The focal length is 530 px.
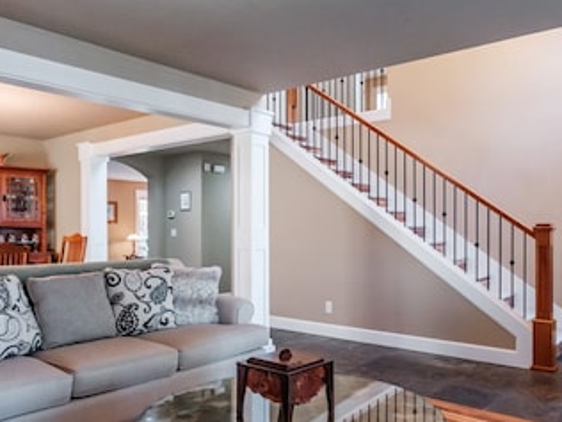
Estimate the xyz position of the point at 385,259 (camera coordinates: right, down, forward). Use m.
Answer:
(1.05, 0.49, 5.20)

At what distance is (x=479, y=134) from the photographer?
18.2ft

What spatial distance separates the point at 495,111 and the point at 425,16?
2784mm

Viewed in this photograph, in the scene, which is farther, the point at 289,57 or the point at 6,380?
the point at 289,57

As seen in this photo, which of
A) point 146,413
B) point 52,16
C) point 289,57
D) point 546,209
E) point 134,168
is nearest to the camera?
point 146,413

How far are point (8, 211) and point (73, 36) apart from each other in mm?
4122

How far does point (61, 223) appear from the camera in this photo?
7188mm

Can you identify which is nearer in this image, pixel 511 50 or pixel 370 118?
pixel 511 50

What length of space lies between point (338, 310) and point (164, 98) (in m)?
2.84

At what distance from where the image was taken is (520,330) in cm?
430

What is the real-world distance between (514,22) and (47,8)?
2.67 meters

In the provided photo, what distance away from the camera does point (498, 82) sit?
5452 millimetres

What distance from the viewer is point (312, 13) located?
3041mm

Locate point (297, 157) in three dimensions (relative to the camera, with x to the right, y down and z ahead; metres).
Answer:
(0.20, -0.59, 5.93)

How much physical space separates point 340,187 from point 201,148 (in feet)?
9.68

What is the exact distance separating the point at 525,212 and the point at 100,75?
4.13 metres

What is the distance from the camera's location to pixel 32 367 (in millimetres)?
2585

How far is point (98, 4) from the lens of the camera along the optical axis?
2973 mm

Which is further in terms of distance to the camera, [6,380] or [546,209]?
[546,209]

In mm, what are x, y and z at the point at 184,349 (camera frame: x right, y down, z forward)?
(-557, 813, 3068)

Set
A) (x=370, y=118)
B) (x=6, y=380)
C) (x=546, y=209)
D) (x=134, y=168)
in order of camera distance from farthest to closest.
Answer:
1. (x=134, y=168)
2. (x=370, y=118)
3. (x=546, y=209)
4. (x=6, y=380)

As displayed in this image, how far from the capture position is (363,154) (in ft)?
20.9

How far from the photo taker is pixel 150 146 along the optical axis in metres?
5.93
